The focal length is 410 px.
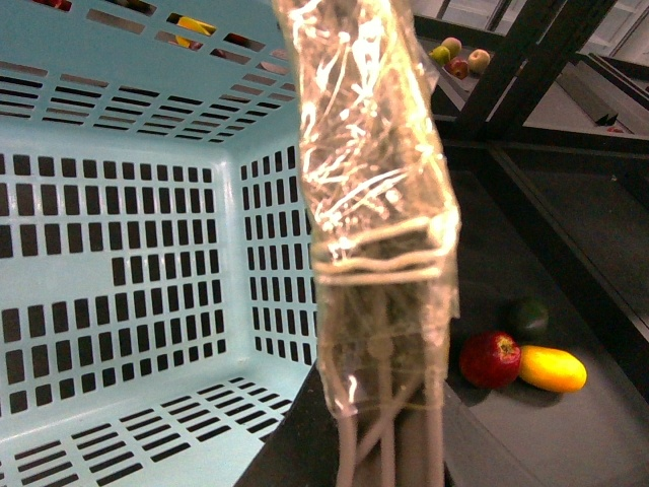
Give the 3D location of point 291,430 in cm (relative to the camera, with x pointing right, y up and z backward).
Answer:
(-0.6, -3.2, -7.0)

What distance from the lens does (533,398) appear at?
0.607m

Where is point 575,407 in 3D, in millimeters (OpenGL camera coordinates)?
(389, -245, -620)

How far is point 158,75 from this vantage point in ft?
0.744

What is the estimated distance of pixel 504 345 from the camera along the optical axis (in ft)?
1.826

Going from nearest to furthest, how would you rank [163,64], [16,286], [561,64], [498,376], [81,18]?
1. [81,18]
2. [163,64]
3. [16,286]
4. [498,376]
5. [561,64]

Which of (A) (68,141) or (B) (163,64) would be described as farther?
(A) (68,141)

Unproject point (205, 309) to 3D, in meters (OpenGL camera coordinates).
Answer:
(-0.103, -0.053, -0.353)

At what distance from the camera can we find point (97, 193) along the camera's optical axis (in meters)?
0.300

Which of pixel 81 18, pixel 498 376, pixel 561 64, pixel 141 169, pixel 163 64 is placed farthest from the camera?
pixel 561 64

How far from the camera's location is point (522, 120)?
97.2 centimetres

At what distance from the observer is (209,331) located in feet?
1.161

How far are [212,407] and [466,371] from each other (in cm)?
39.9

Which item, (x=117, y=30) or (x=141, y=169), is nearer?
(x=117, y=30)

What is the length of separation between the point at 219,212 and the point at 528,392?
0.538 m

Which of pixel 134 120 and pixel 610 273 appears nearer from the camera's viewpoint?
pixel 134 120

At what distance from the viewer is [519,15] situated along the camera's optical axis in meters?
0.776

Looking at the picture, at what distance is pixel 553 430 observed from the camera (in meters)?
0.579

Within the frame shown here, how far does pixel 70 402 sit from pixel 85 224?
0.423 ft

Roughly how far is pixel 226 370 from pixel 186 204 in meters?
0.147

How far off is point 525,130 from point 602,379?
624 mm

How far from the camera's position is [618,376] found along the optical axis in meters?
0.694

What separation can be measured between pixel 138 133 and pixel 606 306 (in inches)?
32.18
